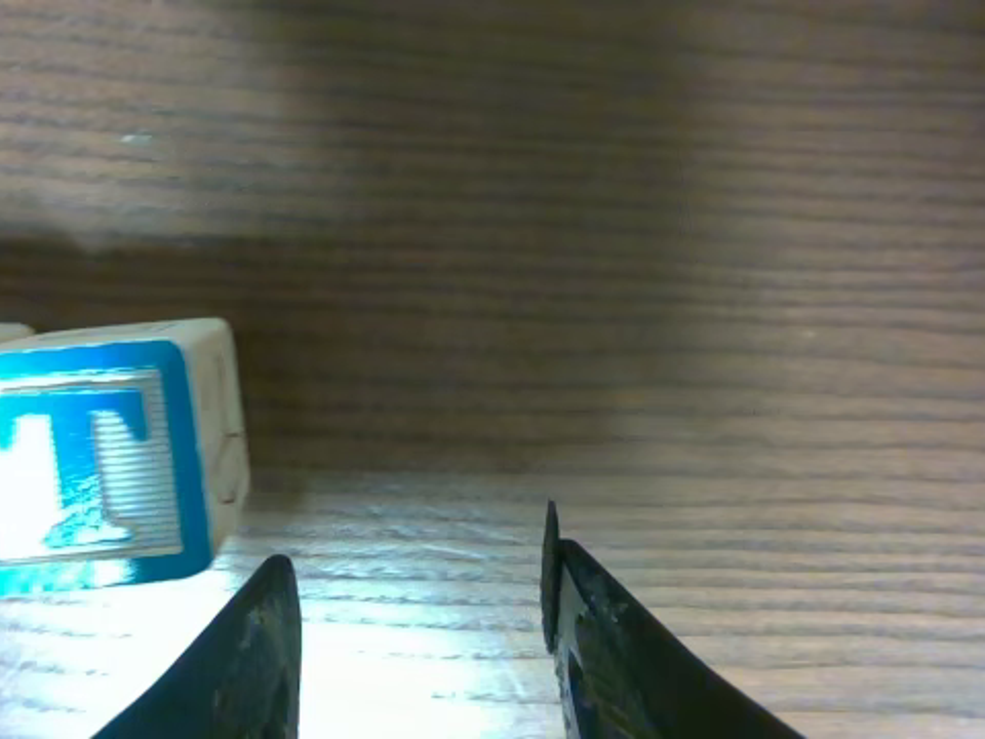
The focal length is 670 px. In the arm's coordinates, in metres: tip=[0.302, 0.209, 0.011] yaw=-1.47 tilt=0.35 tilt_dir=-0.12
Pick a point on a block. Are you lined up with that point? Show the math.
Block: pixel (89, 413)
Where the gripper would land: (397, 556)
Offset right in the picture ≈ -0.038 m
Offset up in the picture ≈ 0.031 m
Picture right, in the arm's axes = (cos(yaw), sin(yaw)) = (cos(-1.47), sin(-1.47)) = (0.101, -0.995)
Picture up, in the arm's axes = (-sin(yaw), cos(yaw)) = (0.995, 0.101)
Move = offset right × picture right + offset up × picture up = -0.038 × (0.101, -0.995) + 0.031 × (0.995, 0.101) = (0.027, 0.041) m
Goal = tip + move = (0.302, 0.209) + (0.027, 0.041) = (0.329, 0.250) m
Length of the move = √(0.027² + 0.041²) = 0.049 m
Lined up (within 0.02 m)? 0.049 ≥ 0.02, so no
